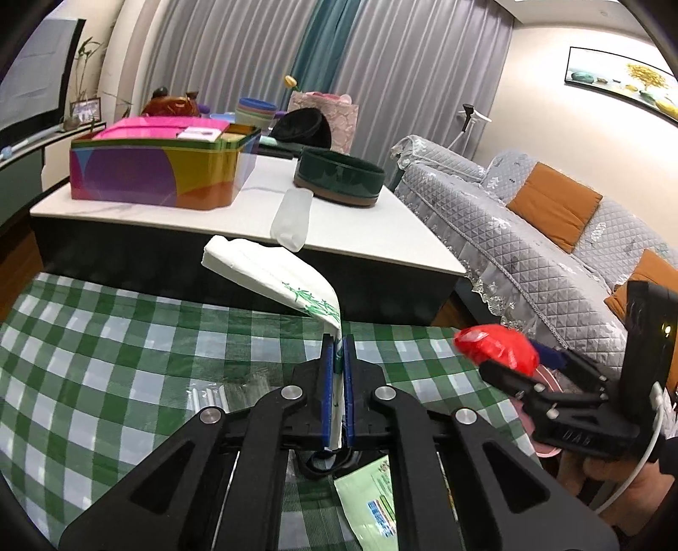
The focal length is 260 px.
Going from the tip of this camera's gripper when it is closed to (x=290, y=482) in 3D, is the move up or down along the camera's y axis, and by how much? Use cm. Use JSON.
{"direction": "down", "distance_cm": 12.3}

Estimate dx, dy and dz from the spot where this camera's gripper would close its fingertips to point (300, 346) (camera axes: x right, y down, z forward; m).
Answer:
(-0.042, 0.040, 0.141)

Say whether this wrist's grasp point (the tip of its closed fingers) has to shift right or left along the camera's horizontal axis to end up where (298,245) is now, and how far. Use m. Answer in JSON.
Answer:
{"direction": "left", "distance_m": 0.036}

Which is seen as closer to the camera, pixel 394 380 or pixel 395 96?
pixel 394 380

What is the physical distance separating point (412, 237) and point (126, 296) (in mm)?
376

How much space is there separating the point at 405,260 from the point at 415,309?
0.082 meters

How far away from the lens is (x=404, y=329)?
0.334 meters

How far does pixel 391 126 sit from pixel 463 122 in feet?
2.187

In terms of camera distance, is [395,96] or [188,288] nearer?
[188,288]

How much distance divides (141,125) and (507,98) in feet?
8.366

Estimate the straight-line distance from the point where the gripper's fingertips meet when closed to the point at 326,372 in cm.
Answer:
3.9

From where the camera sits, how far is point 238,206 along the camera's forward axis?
273 millimetres

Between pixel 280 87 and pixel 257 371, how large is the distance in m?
1.989

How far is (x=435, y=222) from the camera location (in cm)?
118.6

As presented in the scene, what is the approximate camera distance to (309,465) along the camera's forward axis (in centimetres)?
16.7

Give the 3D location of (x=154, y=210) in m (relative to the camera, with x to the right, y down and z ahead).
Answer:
(-0.193, -0.069, 0.215)

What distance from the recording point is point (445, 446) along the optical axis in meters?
0.063

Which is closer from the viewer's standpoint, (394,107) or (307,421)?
(307,421)

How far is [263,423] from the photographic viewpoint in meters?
0.063

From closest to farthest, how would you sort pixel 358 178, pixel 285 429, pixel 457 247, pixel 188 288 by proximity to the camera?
pixel 285 429, pixel 188 288, pixel 358 178, pixel 457 247

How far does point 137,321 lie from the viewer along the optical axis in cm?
21.6

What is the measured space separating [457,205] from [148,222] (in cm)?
113.2

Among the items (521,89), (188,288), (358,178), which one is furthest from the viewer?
(521,89)

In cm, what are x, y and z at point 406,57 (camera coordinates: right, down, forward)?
(53.4, -175.1, 148.0)

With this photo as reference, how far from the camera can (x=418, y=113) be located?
1.804m

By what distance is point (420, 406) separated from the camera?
7.1cm

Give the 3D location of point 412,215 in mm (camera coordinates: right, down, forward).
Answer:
(128, -108, 439)
